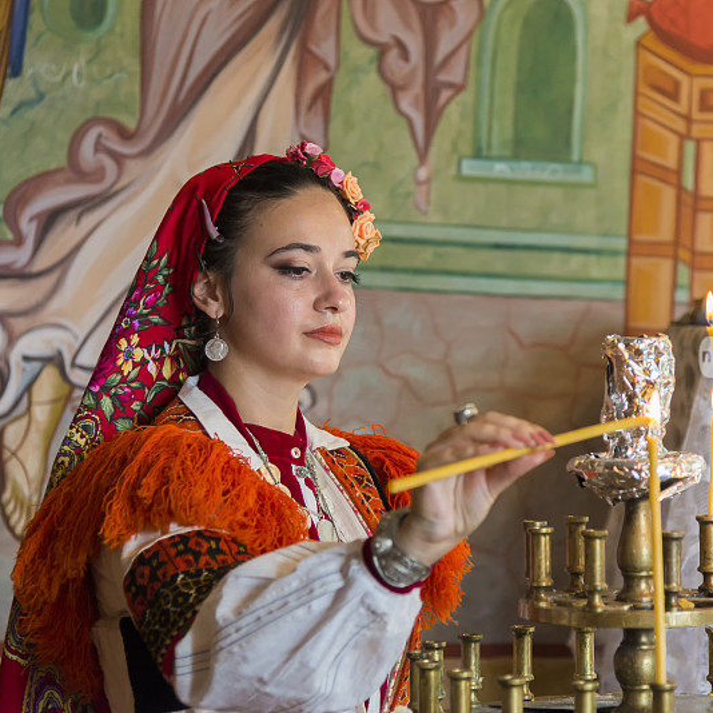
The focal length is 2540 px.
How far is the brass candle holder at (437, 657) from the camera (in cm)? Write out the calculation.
Opposite edges: (441, 641), (440, 699)
Real size ≈ 5.0 cm
Apparent size = sqrt((441 - 440)^2 + (699 - 641)^2) = 58 px
Depth = focal length * real size / apparent size = 2540 * 5.0 / 58 = 219.0 cm
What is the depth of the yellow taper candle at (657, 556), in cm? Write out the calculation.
Opposite edges: (653, 392), (659, 685)
Real size ≈ 22.8 cm
Apparent size = sqrt((659 - 653)^2 + (685 - 392)^2) = 293 px
Depth = focal length * real size / apparent size = 2540 * 22.8 / 293 = 197.7 cm
